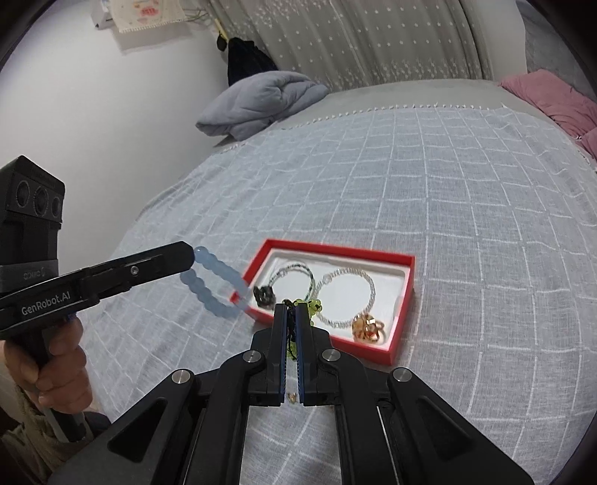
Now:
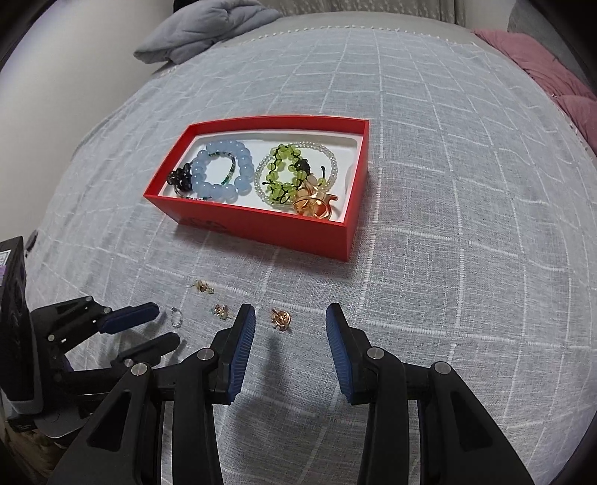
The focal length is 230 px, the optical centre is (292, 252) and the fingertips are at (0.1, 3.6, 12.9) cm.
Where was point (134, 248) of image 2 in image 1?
[213, 333]
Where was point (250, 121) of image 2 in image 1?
[321, 247]
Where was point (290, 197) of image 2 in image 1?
[350, 324]
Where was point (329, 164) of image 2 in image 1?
[382, 293]
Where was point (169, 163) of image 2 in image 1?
[250, 273]
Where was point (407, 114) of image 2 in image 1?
[449, 223]
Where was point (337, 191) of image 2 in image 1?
[386, 318]
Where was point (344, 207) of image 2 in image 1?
[390, 334]
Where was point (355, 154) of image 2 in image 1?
[403, 284]
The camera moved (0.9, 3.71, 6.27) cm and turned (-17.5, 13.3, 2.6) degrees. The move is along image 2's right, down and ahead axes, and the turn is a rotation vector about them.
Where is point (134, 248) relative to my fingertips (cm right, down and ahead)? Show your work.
In image 1: (213, 333)
Lens distortion: too large to triangulate
Estimated depth ≈ 23.5 cm
Right of the camera ≈ -19.4 cm
Down from the camera ≈ -0.5 cm
From the fingertips = (right, down, depth) − fingertips = (-19.4, -0.5, 23.5) − (0.1, 3.6, 12.9) = (-19.5, -4.1, 10.6) cm
Would closing now pinch that exact spot? no
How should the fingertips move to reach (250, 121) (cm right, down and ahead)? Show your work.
In image 1: (321, 247)
Lens distortion: too large to triangulate
Estimated depth ≈ 18.6 cm
Right of the camera ≈ -3.9 cm
Down from the camera ≈ -12.1 cm
From the fingertips = (right, down, depth) − fingertips = (-3.9, -12.1, 18.6) − (0.1, 3.6, 12.9) = (-4.0, -15.7, 5.7) cm
Would closing now pinch that exact spot? no
